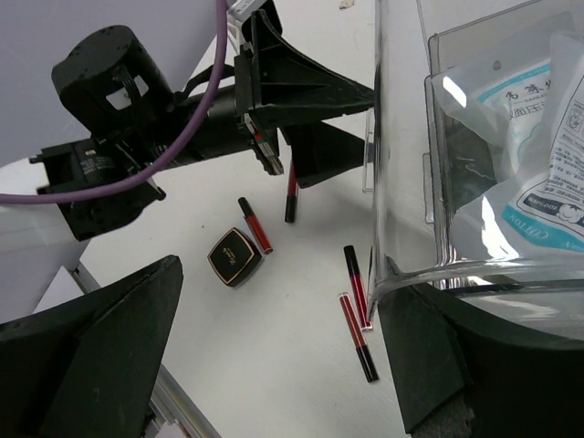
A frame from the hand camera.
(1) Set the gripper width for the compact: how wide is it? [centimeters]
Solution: 7.0 cm
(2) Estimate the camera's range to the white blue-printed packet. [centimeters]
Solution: 22.9 cm
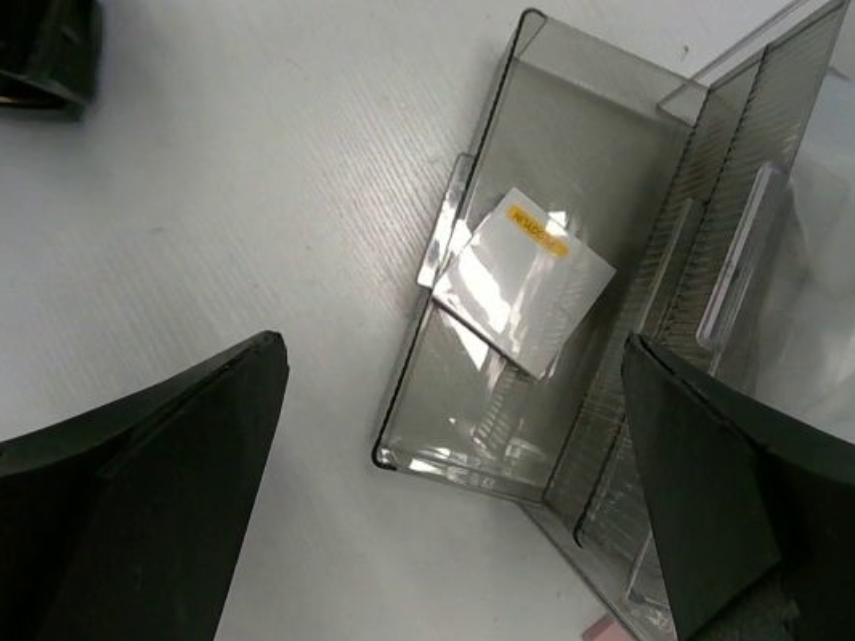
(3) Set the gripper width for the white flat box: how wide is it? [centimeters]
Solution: 7.6 cm
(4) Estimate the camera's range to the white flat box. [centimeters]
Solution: 34.6 cm
